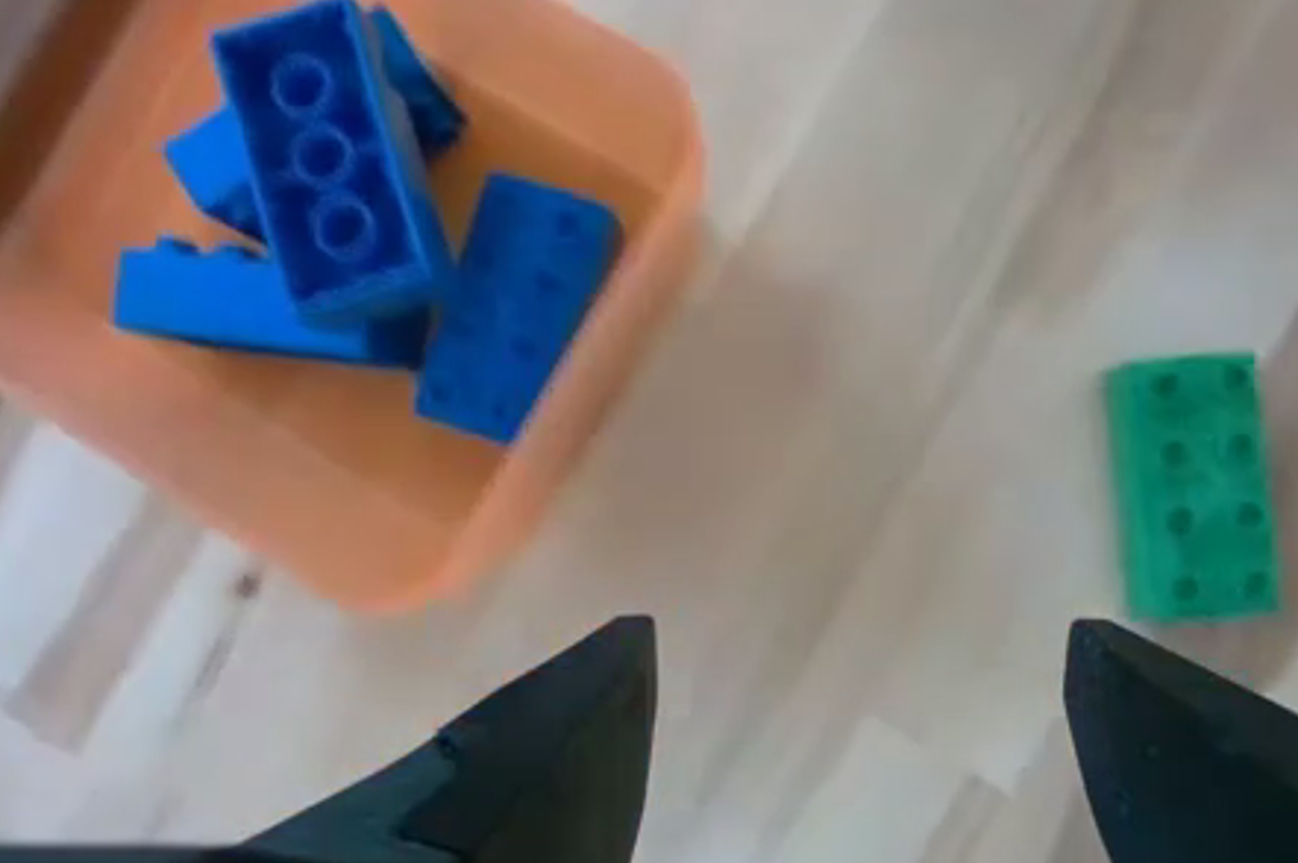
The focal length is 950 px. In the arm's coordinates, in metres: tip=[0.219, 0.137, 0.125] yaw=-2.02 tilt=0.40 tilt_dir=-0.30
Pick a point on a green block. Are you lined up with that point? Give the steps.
Green block: at (1196, 485)
Where the gripper would land: (864, 601)
Offset right in the picture ≈ 0.078 m
Offset up in the picture ≈ 0.029 m
Picture right, in the arm's axes = (cos(yaw), sin(yaw)) = (cos(-2.02), sin(-2.02)) = (-0.434, -0.901)
Picture up, in the arm's axes = (-sin(yaw), cos(yaw)) = (0.901, -0.434)
Move = offset right × picture right + offset up × picture up = 0.078 × (-0.434, -0.901) + 0.029 × (0.901, -0.434) = (-0.008, -0.083) m
Goal = tip + move = (0.219, 0.137) + (-0.008, -0.083) = (0.211, 0.054) m
Length of the move = √((-0.008)² + (-0.083)²) = 0.083 m
Lined up (within 0.02 m)? 0.083 ≥ 0.02, so no
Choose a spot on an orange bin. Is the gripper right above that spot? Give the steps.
Orange bin: at (397, 503)
Where the gripper would land: (864, 601)
Offset right in the picture ≈ -0.124 m
Offset up in the picture ≈ 0.026 m
Picture right, in the arm's axes = (cos(yaw), sin(yaw)) = (cos(-2.02), sin(-2.02)) = (-0.434, -0.901)
Picture up, in the arm's axes = (-sin(yaw), cos(yaw)) = (0.901, -0.434)
Move = offset right × picture right + offset up × picture up = -0.124 × (-0.434, -0.901) + 0.026 × (0.901, -0.434) = (0.077, 0.100) m
Goal = tip + move = (0.219, 0.137) + (0.077, 0.100) = (0.296, 0.237) m
Length of the move = √(0.077² + 0.100²) = 0.126 m
Lined up (within 0.02 m)? 0.126 ≥ 0.02, so no
